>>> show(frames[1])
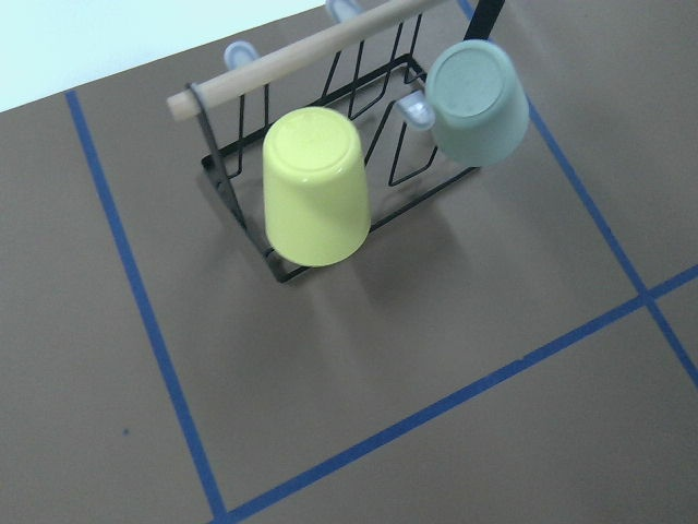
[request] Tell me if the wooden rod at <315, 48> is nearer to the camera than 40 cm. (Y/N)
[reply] Y
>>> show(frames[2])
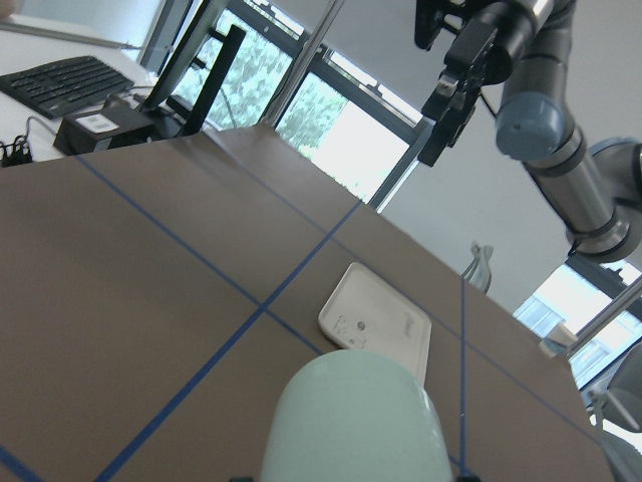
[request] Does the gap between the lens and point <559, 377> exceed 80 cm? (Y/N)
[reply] Y
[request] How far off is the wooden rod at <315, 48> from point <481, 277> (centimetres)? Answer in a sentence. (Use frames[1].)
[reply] My estimate is 25.0 cm.
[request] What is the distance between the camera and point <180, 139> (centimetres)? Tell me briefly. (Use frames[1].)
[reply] 46.4 cm from the camera.
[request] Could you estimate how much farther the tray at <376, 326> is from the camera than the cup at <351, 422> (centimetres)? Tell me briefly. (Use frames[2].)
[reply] 75.5 cm, approximately.
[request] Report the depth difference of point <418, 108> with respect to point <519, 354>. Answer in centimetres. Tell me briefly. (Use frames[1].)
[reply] -11.4 cm.
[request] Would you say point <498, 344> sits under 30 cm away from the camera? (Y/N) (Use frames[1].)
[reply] N
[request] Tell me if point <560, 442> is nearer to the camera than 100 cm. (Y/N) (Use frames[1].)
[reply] Y
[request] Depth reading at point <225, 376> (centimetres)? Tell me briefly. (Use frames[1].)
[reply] Somewhere near 41.3 cm.
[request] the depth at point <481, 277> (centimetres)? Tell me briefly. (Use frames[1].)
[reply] About 45.5 cm from the camera.
